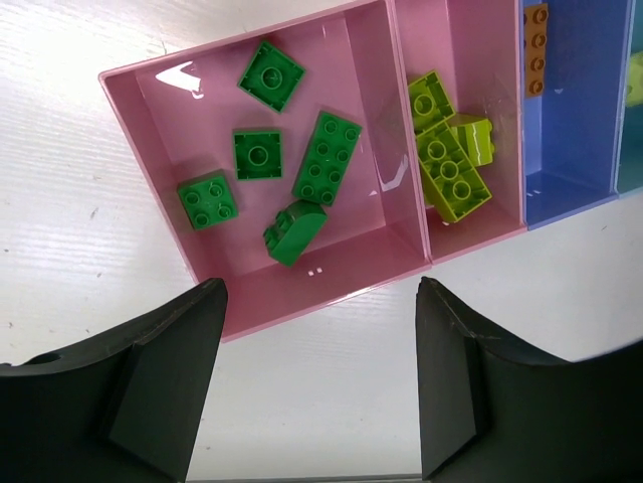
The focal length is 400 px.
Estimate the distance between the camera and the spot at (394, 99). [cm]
23.2

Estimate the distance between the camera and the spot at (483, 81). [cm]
26.4

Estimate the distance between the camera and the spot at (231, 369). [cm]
35.6

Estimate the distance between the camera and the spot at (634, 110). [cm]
32.5

